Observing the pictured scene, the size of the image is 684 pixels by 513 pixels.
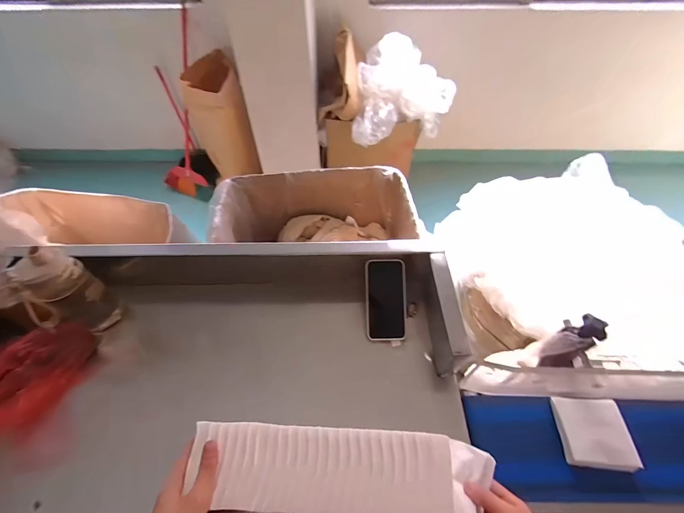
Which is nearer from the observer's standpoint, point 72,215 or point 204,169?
point 72,215

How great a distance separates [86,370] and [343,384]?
0.482 metres

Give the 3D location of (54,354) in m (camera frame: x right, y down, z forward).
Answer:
(-0.520, 0.177, 0.570)

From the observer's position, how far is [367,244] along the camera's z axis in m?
0.618

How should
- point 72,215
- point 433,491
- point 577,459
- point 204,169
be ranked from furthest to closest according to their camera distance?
point 204,169 > point 72,215 > point 577,459 > point 433,491

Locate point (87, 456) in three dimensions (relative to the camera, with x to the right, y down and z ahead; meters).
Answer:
(-0.424, 0.332, 0.525)

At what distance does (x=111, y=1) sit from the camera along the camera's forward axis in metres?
1.769

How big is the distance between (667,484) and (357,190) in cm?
101.1

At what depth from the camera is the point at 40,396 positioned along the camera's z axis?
0.547 meters

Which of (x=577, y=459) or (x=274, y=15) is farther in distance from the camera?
(x=274, y=15)

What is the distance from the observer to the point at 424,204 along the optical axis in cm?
241.4

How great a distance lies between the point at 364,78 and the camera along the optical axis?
5.173 ft

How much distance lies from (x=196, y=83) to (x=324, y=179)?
1.181m

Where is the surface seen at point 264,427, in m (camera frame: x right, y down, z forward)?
(-0.107, 0.237, 0.437)

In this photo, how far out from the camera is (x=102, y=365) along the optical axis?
605mm

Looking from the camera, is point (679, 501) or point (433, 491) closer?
point (433, 491)

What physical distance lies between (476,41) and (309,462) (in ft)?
7.966

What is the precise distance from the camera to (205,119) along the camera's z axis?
176.2cm

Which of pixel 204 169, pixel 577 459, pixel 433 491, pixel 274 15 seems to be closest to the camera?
pixel 433 491

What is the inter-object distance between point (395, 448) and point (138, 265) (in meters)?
0.591

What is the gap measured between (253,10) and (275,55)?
0.503 ft

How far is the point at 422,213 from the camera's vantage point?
2396 mm

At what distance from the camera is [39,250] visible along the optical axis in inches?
19.25
